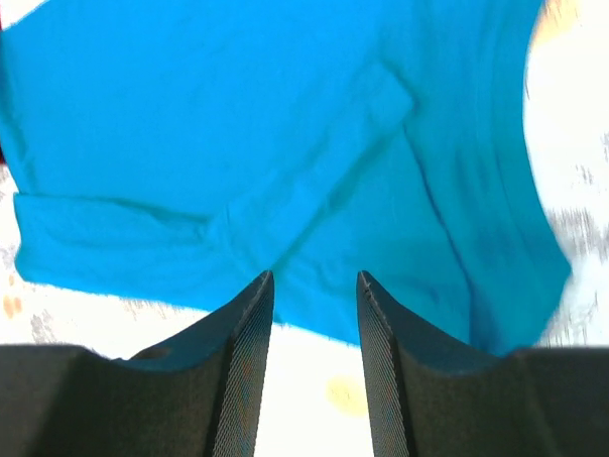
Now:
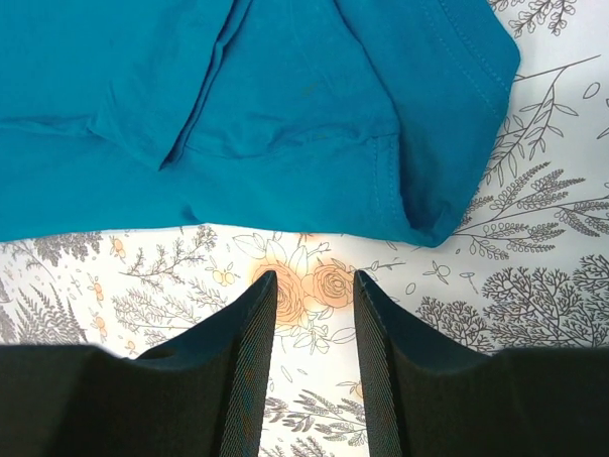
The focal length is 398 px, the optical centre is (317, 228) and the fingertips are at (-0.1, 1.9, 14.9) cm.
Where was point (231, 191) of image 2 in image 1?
[319, 311]
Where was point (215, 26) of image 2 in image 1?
[327, 190]
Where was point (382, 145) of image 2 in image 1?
[456, 311]
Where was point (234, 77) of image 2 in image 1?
[336, 226]
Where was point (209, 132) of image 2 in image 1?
[305, 261]
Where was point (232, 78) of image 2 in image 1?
[334, 227]
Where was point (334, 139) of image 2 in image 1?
[416, 296]
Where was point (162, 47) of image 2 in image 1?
[278, 191]
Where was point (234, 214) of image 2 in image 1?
[317, 329]
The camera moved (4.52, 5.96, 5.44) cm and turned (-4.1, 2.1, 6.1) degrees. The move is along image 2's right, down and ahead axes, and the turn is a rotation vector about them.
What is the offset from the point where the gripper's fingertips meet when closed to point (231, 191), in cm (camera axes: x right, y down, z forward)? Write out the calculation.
Match in image 1: (319, 311)
Lens distortion: small
Corrected for the turn = (319, 311) rotated by (4.1, -2.1, -6.1) degrees = (312, 282)
Parallax in y = 282 - 191 = 91 px
Pixels from centre = 282 - 228 = 54 px
Depth = (focal length × move down - pixels from centre × move ahead) / parallax = (398 × 5.96 - 54 × 5.44) / 91 = (2372.08 - 293.76) / 91 = 2078.32 / 91 = 22.8 cm
Right of the camera = (x - centre x) × depth / focal length = (231 - 317) × 22.8 / 398 = -4.9 cm
Down from the camera = (y - centre y) × depth / focal length = (191 - 228) × 22.8 / 398 = -2.1 cm
From the fingertips = (right, down, depth) - fingertips = (-4.9, -2.1, 22.8) - (-0.1, 1.9, 14.9) = (-4.8, -4.0, 7.9) cm
Between the fingers? no
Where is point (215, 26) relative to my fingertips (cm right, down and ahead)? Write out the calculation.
Match in image 1: (327, 190)
Lens distortion: small
Corrected for the turn = (327, 190) rotated by (4.1, -2.1, -6.1) degrees = (307, 161)
Parallax in y = 161 - 26 = 135 px
Pixels from centre = 161 - 228 = -67 px
Depth = (focal length × move down - pixels from centre × move ahead) / parallax = (398 × 5.96 - (-67) × 5.44) / 135 = (2372.08 - (-364.48)) / 135 = 2736.56 / 135 = 20.3 cm
Right of the camera ≈ -5.3 cm
Down from the camera ≈ -10.5 cm
From the fingertips = (right, down, depth) - fingertips = (-5.3, -10.5, 20.3) - (-0.1, 1.9, 14.9) = (-5.2, -12.4, 5.4) cm
Between the fingers? no
